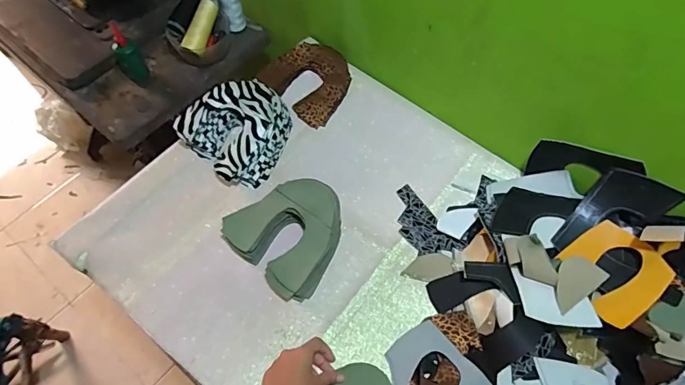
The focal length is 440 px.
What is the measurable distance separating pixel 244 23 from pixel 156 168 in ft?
1.233

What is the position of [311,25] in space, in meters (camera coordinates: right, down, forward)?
(-0.062, -0.331, 0.895)

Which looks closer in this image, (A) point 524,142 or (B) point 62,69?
(A) point 524,142

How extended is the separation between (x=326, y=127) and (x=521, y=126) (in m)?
0.338

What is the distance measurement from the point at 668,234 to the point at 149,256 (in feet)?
2.466

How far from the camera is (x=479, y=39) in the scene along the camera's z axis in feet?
2.127

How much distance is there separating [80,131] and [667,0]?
174.5 cm

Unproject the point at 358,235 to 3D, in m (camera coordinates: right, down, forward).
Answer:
(0.025, 0.071, 0.712)

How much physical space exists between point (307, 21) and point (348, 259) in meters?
0.495

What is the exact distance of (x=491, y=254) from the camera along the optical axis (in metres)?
0.670

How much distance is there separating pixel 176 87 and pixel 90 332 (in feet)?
3.129

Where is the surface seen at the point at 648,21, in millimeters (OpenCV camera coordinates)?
(367, -204, 538)

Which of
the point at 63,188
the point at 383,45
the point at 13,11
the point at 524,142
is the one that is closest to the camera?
the point at 524,142

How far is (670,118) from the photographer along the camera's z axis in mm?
562

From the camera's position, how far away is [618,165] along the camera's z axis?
629 millimetres

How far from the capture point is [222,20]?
35.48 inches

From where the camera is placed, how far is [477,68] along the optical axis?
68.5cm

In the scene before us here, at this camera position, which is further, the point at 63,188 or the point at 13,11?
the point at 63,188

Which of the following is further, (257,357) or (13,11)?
(13,11)

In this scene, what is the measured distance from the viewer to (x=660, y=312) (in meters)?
0.580

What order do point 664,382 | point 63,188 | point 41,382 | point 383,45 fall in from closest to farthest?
point 664,382 → point 383,45 → point 41,382 → point 63,188

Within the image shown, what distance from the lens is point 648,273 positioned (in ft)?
1.944

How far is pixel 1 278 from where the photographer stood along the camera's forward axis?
4.752 feet
